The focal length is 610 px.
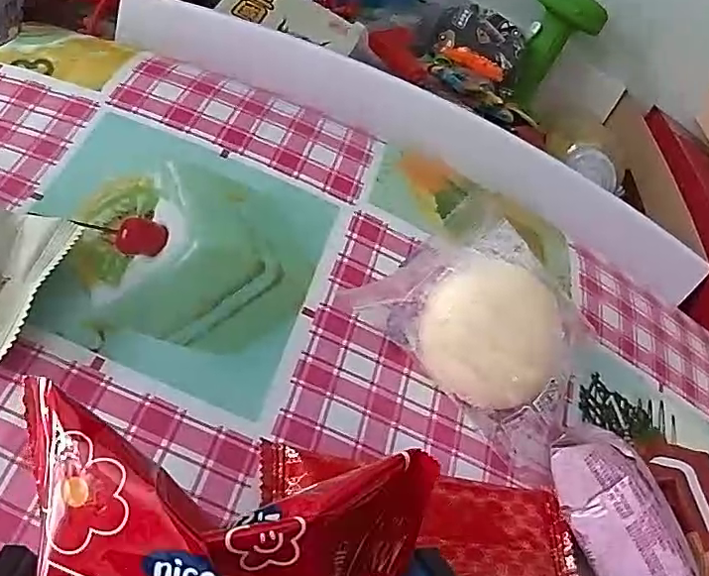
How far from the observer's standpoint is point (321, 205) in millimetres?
264

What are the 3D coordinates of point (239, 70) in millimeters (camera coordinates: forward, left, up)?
(330, 60, 126)

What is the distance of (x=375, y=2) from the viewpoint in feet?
1.682

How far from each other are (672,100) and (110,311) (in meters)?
0.620

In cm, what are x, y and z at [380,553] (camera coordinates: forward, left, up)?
(10.3, -0.6, -4.7)

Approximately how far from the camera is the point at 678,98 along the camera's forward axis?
1.890ft

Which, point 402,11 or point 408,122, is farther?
point 402,11

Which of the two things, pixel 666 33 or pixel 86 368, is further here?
pixel 666 33

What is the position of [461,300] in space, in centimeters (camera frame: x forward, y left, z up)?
(21.3, -3.8, -0.4)

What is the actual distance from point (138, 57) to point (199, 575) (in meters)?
0.270

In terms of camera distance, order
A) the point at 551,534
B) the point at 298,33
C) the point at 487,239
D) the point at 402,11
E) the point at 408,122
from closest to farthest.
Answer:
the point at 551,534 < the point at 487,239 < the point at 408,122 < the point at 298,33 < the point at 402,11

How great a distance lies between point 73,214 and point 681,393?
311mm

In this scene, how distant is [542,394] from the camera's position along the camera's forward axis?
214 mm

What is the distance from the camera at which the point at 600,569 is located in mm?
190

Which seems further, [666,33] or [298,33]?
[666,33]

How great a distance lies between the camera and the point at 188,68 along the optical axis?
28.8cm

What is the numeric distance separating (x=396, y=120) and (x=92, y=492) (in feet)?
0.951

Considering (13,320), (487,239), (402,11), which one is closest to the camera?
(13,320)

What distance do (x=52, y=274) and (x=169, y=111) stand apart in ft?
0.338

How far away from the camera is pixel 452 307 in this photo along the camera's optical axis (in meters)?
0.214

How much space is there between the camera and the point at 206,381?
196mm

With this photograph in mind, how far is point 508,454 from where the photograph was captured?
0.749 ft

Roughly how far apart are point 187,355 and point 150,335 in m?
0.015
